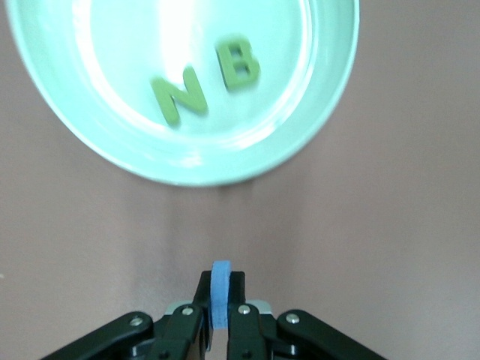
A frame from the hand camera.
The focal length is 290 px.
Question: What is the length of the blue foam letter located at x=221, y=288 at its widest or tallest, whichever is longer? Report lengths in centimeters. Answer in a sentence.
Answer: In real life, the blue foam letter located at x=221, y=288 is about 3.4 centimeters long.

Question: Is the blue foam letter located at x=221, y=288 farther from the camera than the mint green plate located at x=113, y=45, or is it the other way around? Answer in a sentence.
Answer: Comparing the mint green plate located at x=113, y=45 and the blue foam letter located at x=221, y=288, the more distant object is the mint green plate.

